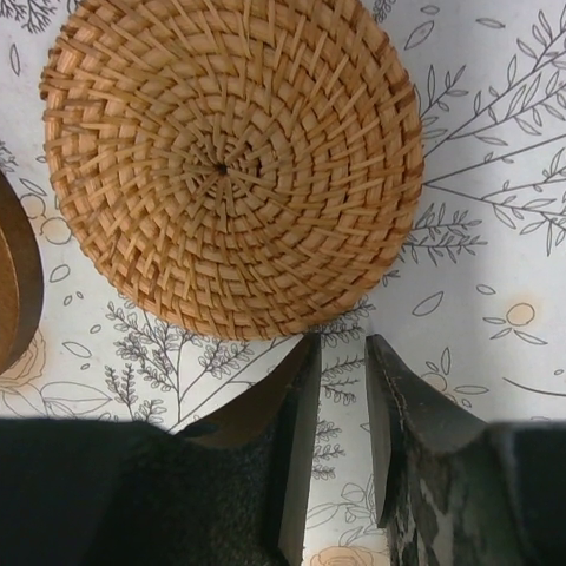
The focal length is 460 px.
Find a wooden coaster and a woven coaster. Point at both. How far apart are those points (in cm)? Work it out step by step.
Wooden coaster: at (1, 252), depth ≈ 13.4 cm
Woven coaster: at (235, 142), depth ≈ 12.6 cm
Difference in the image plane ≈ 7.7 cm
Depth difference = 13.4 − 12.6 = 0.8 cm
Total distance = √(difference in the image plane² + depth difference²) = √(7.7² + 0.8²) = 7.7 cm
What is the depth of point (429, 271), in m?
0.142
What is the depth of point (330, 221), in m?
0.132
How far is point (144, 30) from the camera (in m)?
0.118
